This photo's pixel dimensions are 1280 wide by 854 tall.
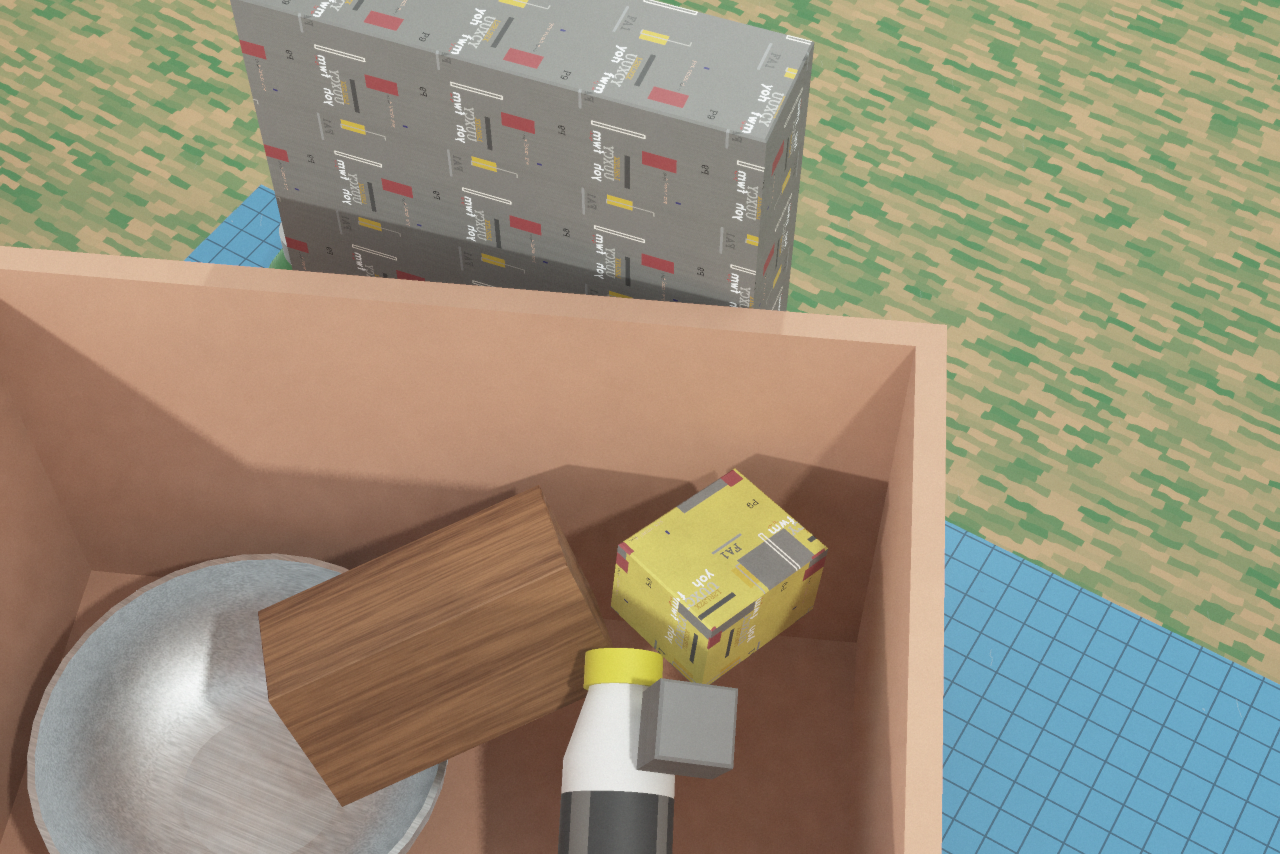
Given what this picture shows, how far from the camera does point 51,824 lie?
728mm

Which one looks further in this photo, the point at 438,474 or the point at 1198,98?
the point at 1198,98

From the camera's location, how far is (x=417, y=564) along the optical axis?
71.1 cm

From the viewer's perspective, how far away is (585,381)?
69.2 cm

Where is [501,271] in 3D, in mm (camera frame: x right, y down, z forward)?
(-54, -60, 704)

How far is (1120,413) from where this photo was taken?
1670 mm

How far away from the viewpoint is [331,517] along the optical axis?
0.791 meters

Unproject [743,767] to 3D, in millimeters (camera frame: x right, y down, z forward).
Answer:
(45, 149, 793)

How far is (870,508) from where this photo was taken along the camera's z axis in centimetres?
74.1

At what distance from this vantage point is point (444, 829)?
0.776 metres

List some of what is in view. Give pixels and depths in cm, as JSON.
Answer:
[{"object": "block", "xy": [687, 729], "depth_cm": 64.4}, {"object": "bowl", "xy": [196, 732], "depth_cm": 79.7}]

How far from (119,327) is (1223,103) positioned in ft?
4.888

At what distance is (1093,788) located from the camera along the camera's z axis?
791mm

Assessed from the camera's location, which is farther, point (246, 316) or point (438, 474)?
point (438, 474)

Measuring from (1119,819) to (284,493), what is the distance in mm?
385

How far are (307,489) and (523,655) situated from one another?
0.452 feet

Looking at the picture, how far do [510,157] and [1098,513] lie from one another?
1071 mm

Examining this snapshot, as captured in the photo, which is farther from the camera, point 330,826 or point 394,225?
point 330,826
